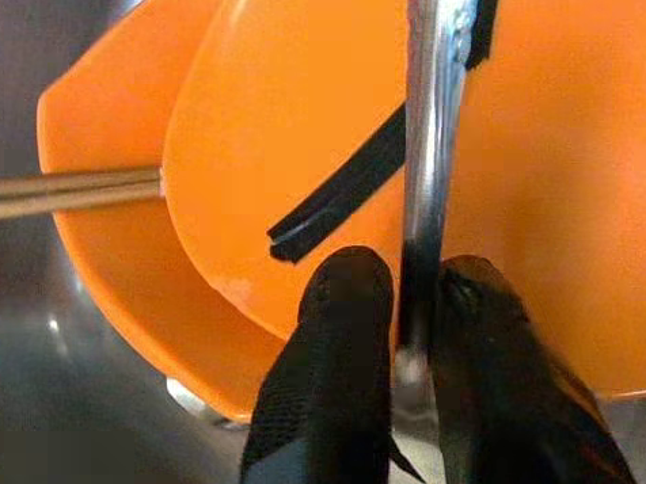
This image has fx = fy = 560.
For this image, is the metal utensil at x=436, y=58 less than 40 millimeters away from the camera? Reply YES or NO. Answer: NO
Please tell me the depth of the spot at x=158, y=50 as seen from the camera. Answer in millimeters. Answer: Approx. 239 millimeters
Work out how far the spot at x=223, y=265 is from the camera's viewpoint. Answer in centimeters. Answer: Approx. 21.9 centimeters
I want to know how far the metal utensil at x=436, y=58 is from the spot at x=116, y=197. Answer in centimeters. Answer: Approx. 18.3 centimeters
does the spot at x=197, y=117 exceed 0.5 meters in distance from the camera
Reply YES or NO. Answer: NO
